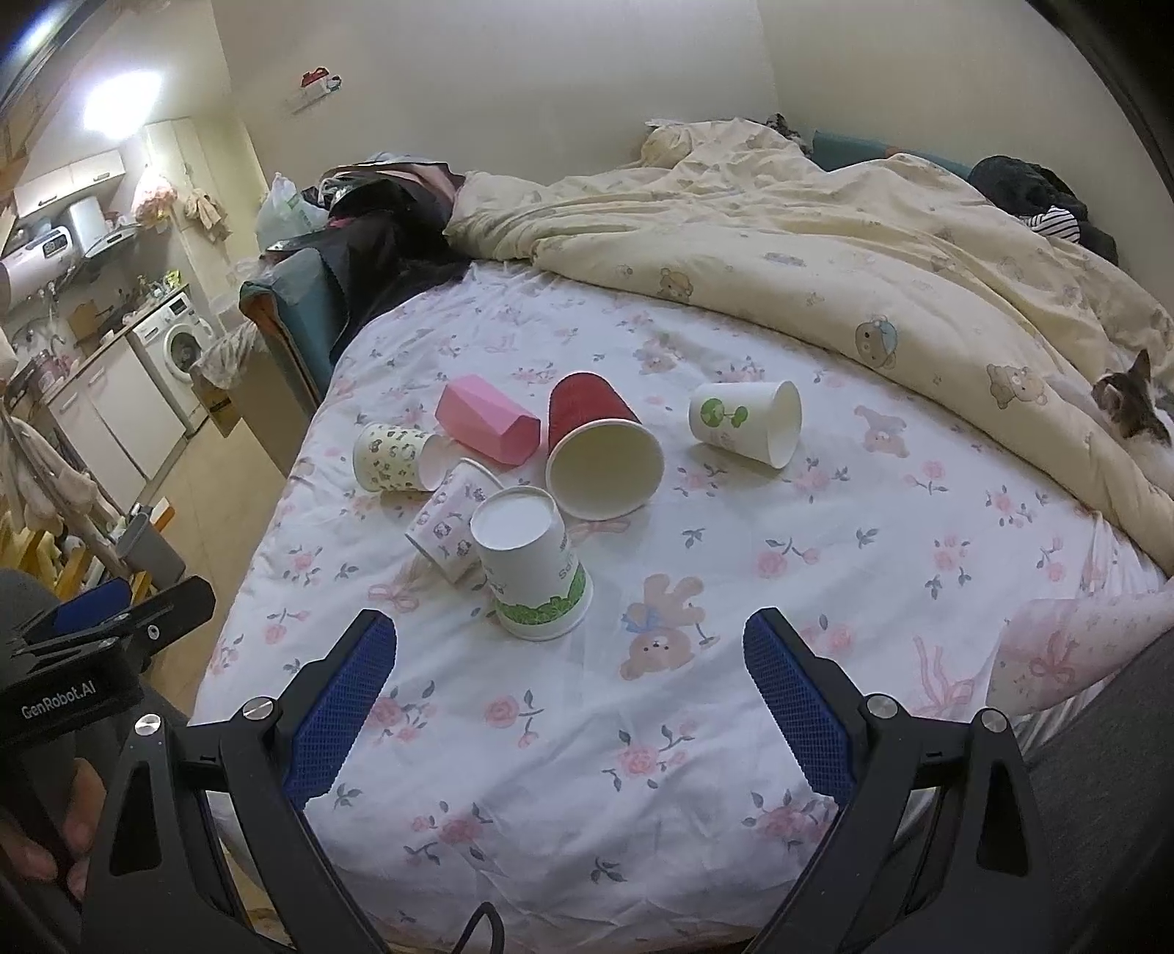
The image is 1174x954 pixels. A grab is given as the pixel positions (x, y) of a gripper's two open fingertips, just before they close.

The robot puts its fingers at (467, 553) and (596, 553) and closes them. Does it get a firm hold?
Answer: Yes

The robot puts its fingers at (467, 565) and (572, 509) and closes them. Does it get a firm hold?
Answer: Yes

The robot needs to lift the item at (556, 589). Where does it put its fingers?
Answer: [[473, 581], [584, 531]]

